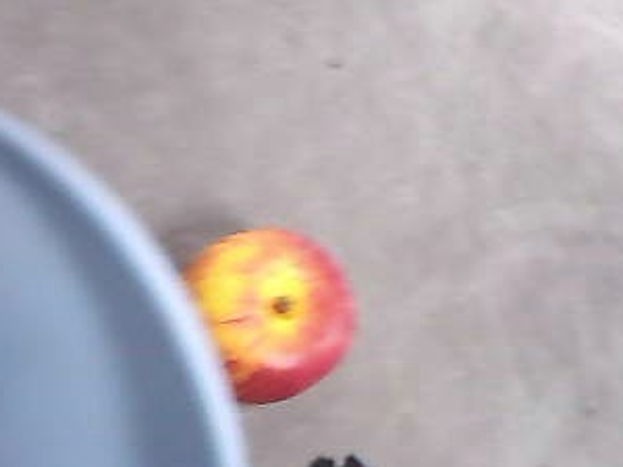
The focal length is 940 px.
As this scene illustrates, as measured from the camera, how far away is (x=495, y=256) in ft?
1.786

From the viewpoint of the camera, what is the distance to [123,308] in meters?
0.246

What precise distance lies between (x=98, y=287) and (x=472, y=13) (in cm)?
45.1

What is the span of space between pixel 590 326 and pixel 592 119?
0.165 meters

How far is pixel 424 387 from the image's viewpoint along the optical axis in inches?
18.82

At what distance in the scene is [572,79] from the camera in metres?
0.656

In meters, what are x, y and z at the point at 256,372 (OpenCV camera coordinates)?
(-0.022, 0.057, 0.382)

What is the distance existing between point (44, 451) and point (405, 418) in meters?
0.239

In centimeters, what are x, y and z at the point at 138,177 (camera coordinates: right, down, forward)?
(-8.4, -2.7, 46.1)

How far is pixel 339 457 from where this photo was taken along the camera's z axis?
43.7 cm

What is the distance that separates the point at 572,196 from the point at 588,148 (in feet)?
0.160

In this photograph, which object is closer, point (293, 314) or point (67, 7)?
point (293, 314)

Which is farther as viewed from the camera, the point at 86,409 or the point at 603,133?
the point at 603,133

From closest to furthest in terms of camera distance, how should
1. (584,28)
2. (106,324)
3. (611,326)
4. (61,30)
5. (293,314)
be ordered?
(106,324)
(293,314)
(61,30)
(611,326)
(584,28)

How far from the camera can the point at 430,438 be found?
0.465 m

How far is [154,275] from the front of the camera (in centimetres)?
23.7

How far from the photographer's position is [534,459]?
19.23 inches

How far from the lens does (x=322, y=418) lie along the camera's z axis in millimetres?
443

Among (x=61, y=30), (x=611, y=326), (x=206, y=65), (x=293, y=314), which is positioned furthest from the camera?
(x=611, y=326)

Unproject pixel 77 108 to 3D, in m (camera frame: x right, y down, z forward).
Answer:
(-0.113, -0.060, 0.464)

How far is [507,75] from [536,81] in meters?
0.024

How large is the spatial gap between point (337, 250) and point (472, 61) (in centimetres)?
19.3

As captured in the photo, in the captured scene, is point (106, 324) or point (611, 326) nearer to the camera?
point (106, 324)
